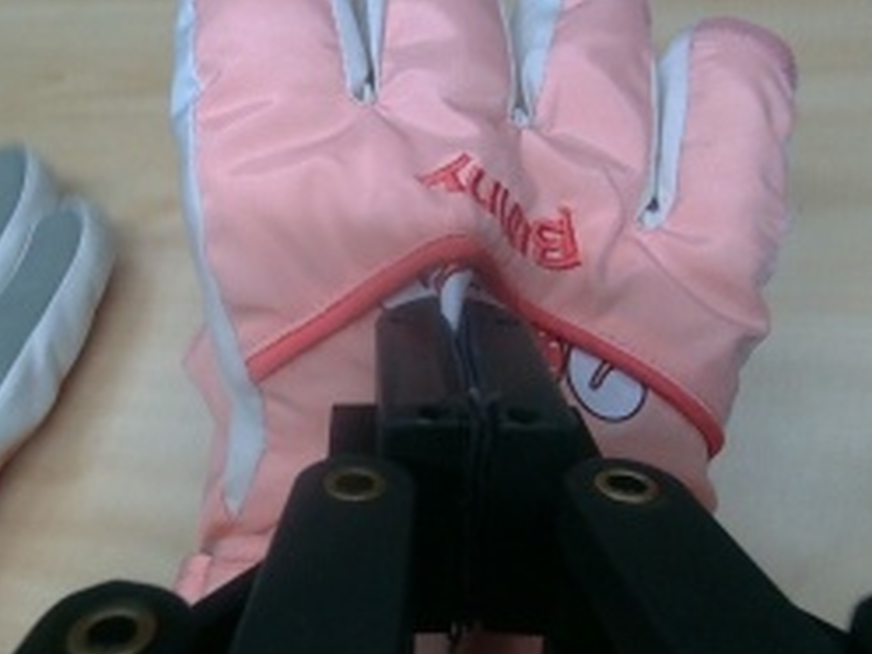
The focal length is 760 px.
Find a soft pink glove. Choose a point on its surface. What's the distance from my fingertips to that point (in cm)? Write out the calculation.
Where the fingertips would meet: pixel (430, 375), depth ~ 11.2 cm
Soft pink glove: pixel (418, 138), depth ~ 11.9 cm
Forward = object depth - fingertip depth = 11.9 - 11.2 = 0.7 cm
Right of the fingertips ~ -0.1 cm
Down from the fingertips ~ -3.7 cm
Straight-line distance = sqrt(forward**2 + right**2 + down**2) = sqrt(0.7**2 + (-0.1)**2 + (-3.7)**2) = 3.8 cm
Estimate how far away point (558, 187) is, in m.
0.132
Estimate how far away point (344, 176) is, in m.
0.114
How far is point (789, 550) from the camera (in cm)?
17.3
